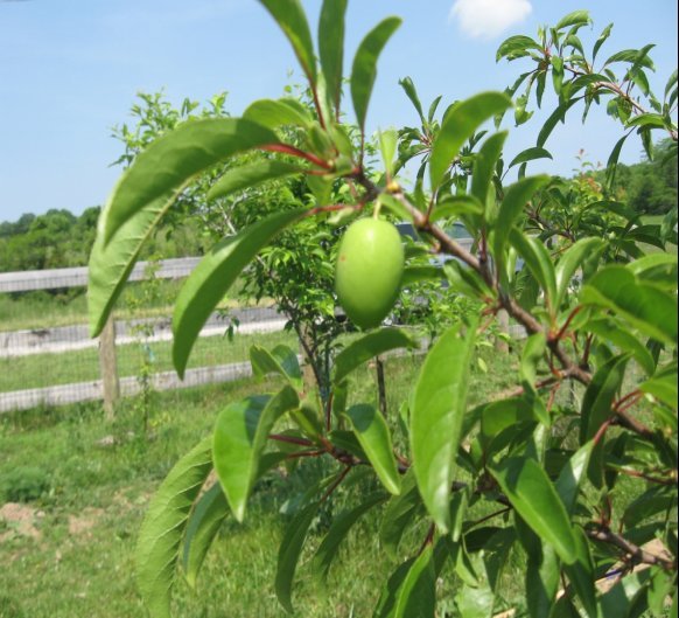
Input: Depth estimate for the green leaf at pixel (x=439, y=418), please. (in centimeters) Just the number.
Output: 41.2
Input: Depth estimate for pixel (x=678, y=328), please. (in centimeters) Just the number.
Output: 41.4
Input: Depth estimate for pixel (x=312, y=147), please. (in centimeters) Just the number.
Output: 45.7
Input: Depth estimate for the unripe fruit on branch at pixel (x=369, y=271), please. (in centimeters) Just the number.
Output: 44.4
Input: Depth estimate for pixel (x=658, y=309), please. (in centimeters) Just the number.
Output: 41.8
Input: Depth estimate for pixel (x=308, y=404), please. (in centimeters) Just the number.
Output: 49.0
